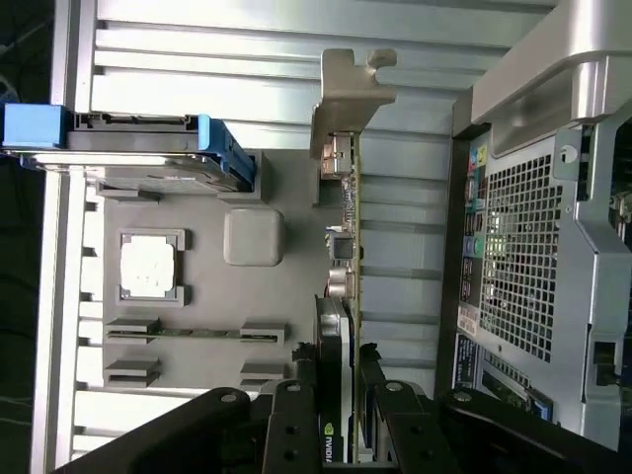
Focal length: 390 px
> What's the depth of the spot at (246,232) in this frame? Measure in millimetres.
I'd estimate 193 mm.
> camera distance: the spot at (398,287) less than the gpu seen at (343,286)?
No.
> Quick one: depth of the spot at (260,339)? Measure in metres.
About 0.312 m from the camera.
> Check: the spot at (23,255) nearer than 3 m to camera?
Yes.
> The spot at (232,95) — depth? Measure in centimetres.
That's 33.8 cm.
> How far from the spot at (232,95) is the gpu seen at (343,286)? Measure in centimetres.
I get 24.7 cm.
